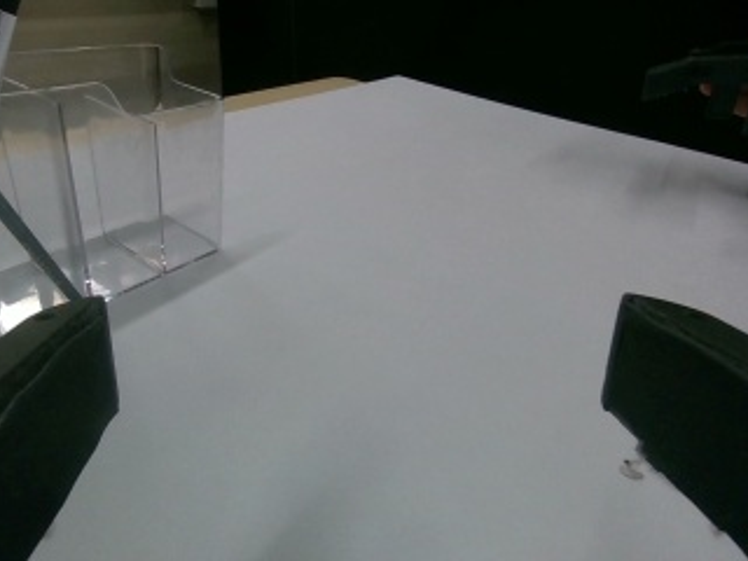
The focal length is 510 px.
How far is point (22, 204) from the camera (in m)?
0.192
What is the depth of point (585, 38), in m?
1.106
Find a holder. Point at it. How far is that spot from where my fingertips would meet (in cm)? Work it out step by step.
Where the fingertips would meet: pixel (352, 313), depth ≈ 11.4 cm
Holder: pixel (99, 157), depth ≈ 20.8 cm
Forward = object depth - fingertip depth = 20.8 - 11.4 = 9.4 cm
Right of the fingertips ≈ -9.6 cm
Down from the fingertips ≈ -5.8 cm
Distance = sqrt(forward^2 + right^2 + down^2) = sqrt(9.4^2 + (-9.6)^2 + (-5.8)^2) = 14.6 cm
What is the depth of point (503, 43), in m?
1.231
